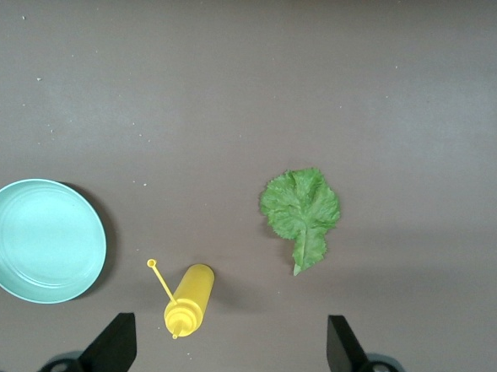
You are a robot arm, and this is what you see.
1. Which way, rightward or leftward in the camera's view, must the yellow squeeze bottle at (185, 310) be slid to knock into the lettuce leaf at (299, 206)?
rightward
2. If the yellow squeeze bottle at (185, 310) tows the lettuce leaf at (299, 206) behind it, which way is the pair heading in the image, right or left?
left
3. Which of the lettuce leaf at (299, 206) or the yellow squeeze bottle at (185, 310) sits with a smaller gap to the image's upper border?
the lettuce leaf
